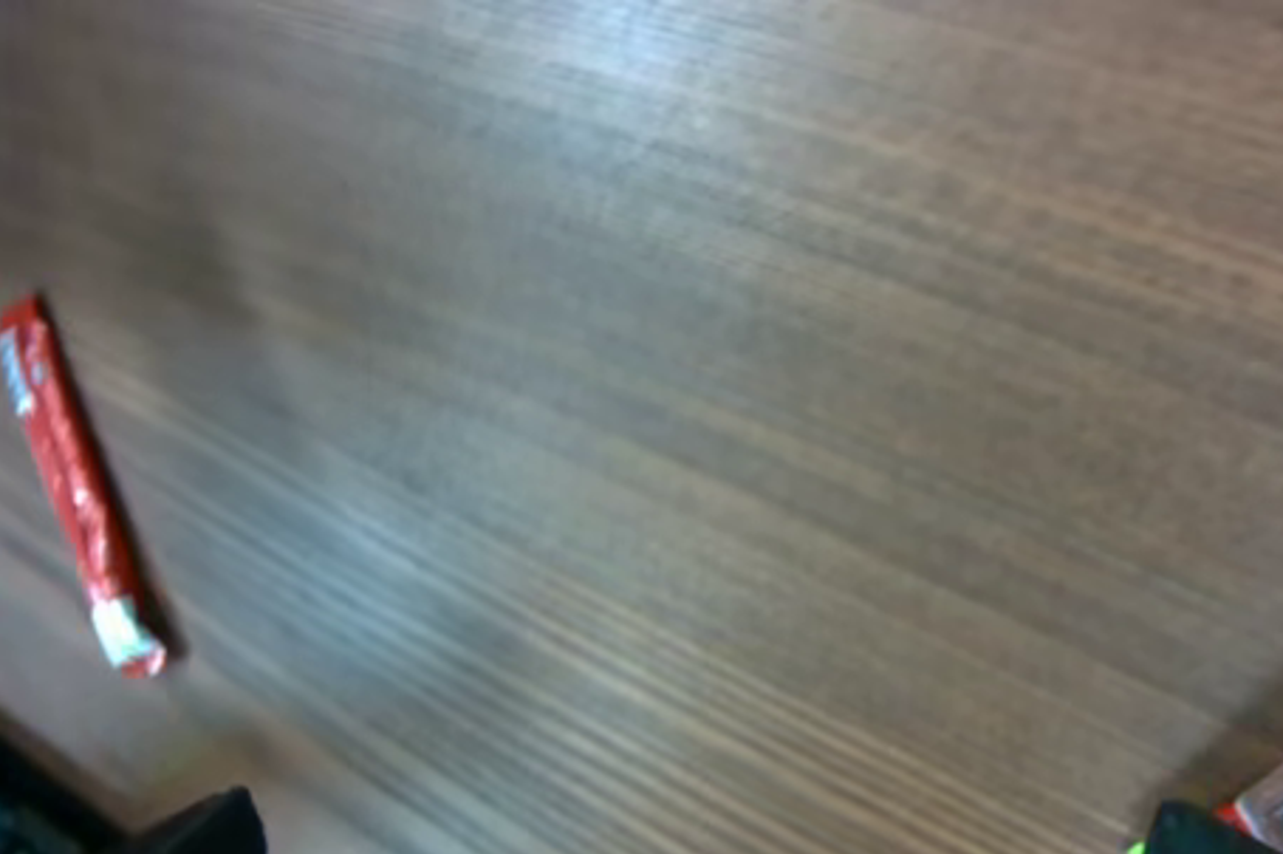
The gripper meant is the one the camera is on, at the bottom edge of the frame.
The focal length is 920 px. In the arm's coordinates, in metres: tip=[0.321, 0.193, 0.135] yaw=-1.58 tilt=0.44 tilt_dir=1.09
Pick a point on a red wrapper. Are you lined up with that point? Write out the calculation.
Red wrapper: pixel (35, 366)
Going straight down, the gripper lands at: (935, 522)
Gap right in the picture ≈ -0.344 m
Gap up in the picture ≈ 0.026 m
Picture right, in the arm's axes = (cos(yaw), sin(yaw)) = (cos(-1.58), sin(-1.58)) = (-0.009, -1.000)
Picture up, in the arm's axes = (-sin(yaw), cos(yaw)) = (1.000, -0.009)
Move = gap right × picture right + gap up × picture up = -0.344 × (-0.009, -1.000) + 0.026 × (1.000, -0.009) = (0.029, 0.344) m
Goal = tip + move = (0.321, 0.193) + (0.029, 0.344) = (0.350, 0.537) m
Distance to move = √(0.029² + 0.344²) = 0.345 m
Lined up (within 0.02 m)? 0.345 ≥ 0.02, so no
